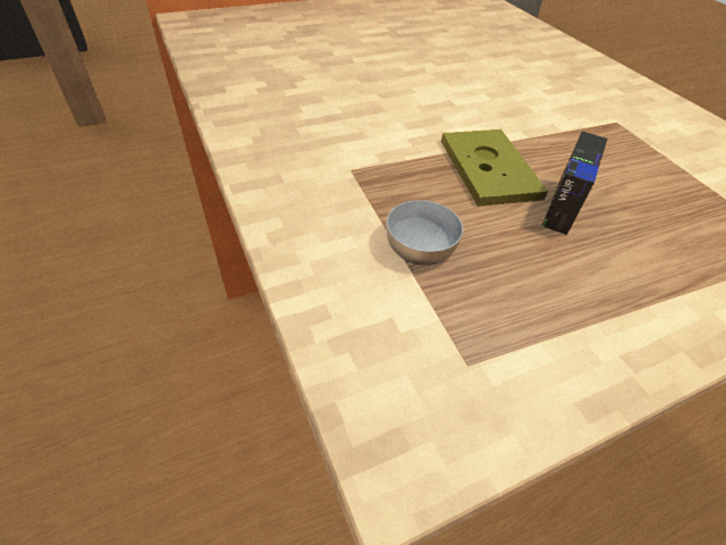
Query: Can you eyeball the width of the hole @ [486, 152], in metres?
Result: 0.030 m
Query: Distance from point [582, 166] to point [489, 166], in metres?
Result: 0.119 m
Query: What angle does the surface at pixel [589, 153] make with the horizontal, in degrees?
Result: 0 degrees
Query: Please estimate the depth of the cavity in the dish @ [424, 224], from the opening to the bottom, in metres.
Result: 0.020 m
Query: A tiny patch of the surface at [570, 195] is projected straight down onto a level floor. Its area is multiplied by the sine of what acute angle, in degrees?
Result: 0 degrees
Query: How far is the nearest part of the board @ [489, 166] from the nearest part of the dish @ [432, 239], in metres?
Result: 0.058 m
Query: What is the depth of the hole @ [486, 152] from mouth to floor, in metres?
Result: 0.006 m
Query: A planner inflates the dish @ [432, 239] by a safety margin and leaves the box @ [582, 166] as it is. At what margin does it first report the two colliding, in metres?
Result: 0.103 m
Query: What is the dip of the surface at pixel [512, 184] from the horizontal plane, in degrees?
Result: 0 degrees
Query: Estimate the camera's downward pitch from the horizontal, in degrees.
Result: 48 degrees
